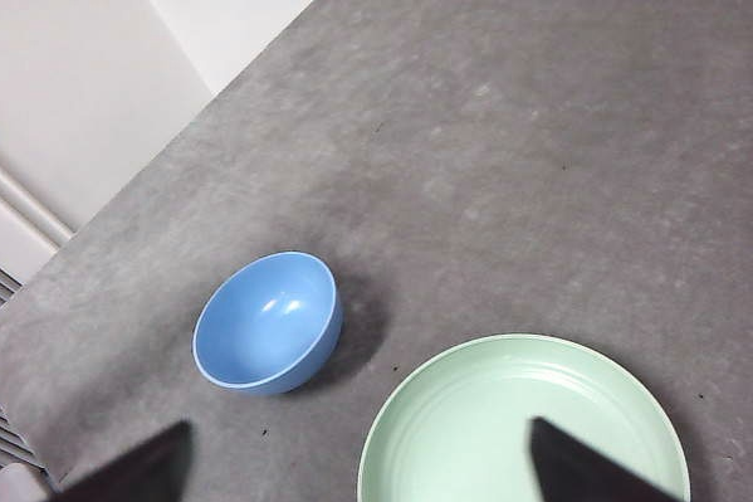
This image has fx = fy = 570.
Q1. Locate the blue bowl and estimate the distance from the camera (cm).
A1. (267, 321), 53 cm

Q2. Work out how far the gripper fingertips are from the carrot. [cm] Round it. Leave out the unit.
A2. can't see any carrot

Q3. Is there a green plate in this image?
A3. yes

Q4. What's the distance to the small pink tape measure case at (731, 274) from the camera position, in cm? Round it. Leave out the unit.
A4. no small pink tape measure case in this image

